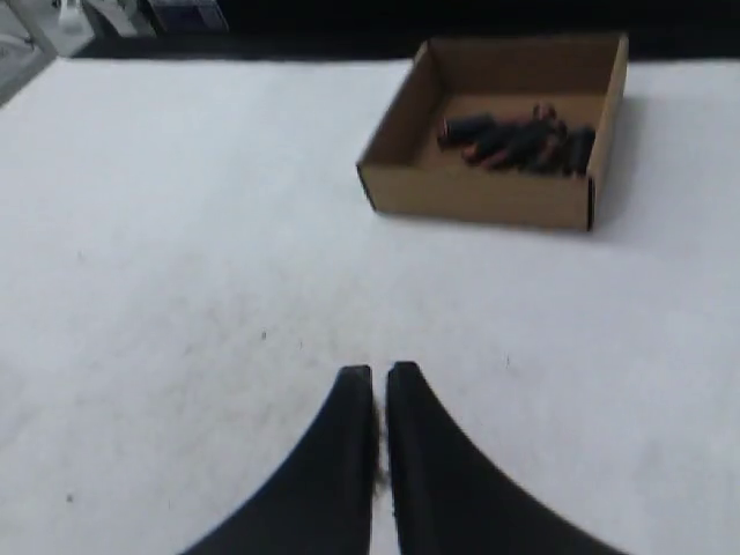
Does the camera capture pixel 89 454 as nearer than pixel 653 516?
No

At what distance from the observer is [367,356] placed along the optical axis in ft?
1.08

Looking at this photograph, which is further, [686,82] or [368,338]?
[686,82]

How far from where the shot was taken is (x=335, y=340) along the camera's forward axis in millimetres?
343

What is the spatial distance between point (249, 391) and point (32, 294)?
0.23m

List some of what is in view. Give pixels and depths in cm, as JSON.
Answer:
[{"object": "cardboard box", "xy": [474, 197], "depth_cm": 36.3}, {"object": "cloth", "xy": [175, 231], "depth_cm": 45.9}]

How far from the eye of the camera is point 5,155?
630mm

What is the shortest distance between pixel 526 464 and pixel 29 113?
2.289ft

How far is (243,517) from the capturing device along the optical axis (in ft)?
0.24

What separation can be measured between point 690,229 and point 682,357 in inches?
3.31

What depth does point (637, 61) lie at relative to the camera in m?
0.44

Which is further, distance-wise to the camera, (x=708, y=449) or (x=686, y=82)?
(x=686, y=82)

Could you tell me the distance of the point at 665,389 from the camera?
0.27 metres

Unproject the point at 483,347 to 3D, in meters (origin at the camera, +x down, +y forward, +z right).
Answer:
(0.052, 0.311, 0.062)

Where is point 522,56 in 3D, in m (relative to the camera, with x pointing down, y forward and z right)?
(-0.151, 0.437, 0.116)

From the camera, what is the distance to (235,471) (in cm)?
30.4

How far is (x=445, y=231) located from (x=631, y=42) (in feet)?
0.79

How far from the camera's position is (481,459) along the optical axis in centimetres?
8.6
